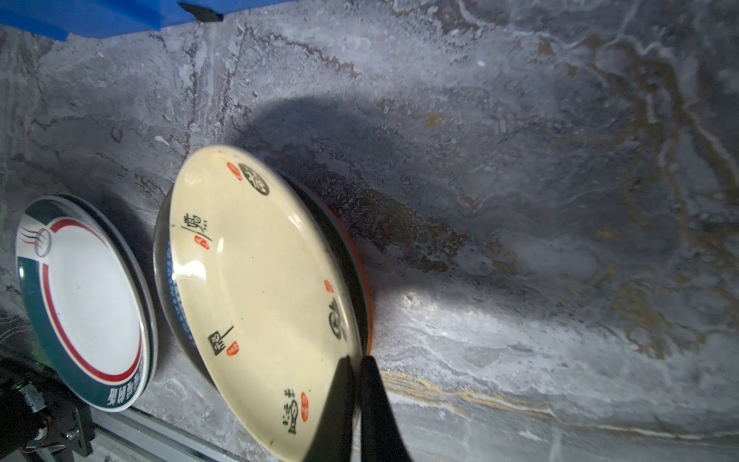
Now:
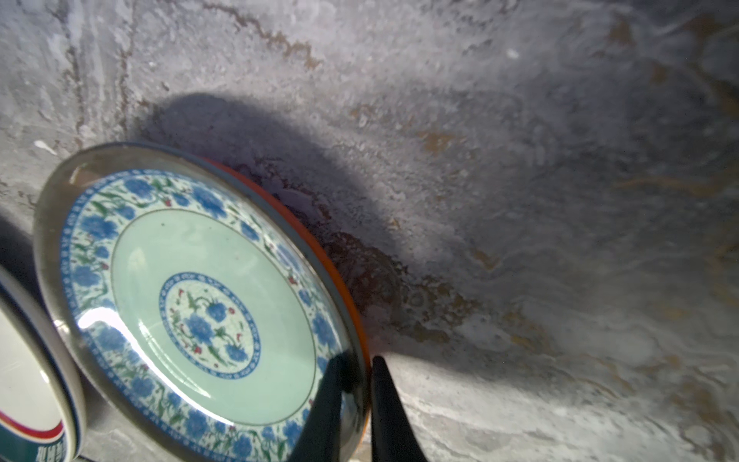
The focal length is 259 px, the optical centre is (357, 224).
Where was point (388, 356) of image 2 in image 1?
[401, 287]
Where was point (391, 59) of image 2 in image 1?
[405, 70]
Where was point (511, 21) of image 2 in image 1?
[479, 44]
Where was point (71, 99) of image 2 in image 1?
[187, 106]
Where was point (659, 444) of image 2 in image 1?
[612, 346]
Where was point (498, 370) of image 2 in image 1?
[485, 292]
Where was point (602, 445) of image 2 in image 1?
[569, 352]
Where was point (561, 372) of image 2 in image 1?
[532, 289]
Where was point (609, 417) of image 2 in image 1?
[571, 325]
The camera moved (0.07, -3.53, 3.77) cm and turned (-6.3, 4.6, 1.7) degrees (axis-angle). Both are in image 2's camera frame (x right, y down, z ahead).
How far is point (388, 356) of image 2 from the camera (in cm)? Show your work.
Same point in image 1: (401, 287)
Lens distortion: small, but non-square pixels can throw off triangulation
Depth by eye ≈ 10.7 cm
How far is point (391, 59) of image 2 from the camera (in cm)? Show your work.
Same point in image 1: (405, 70)
Lens distortion: small, but non-square pixels can throw off triangulation
Depth by eye ≈ 7.7 cm
